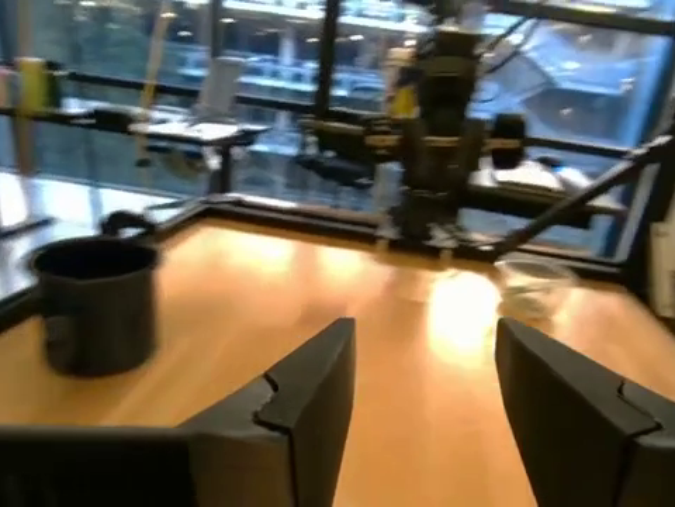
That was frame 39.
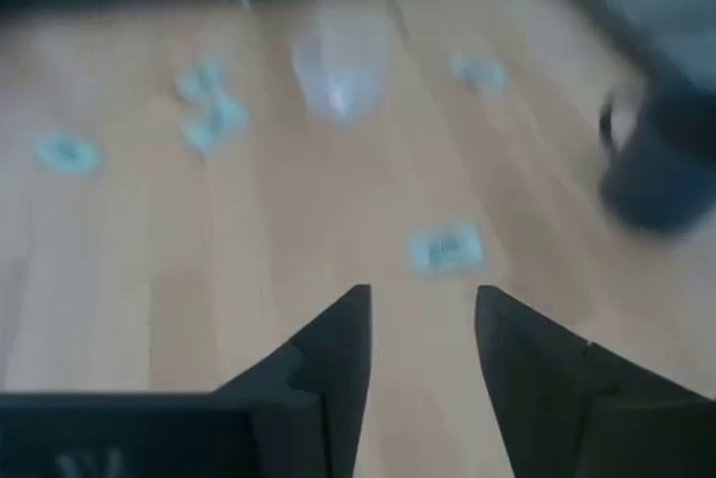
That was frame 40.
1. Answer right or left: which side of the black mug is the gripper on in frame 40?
left
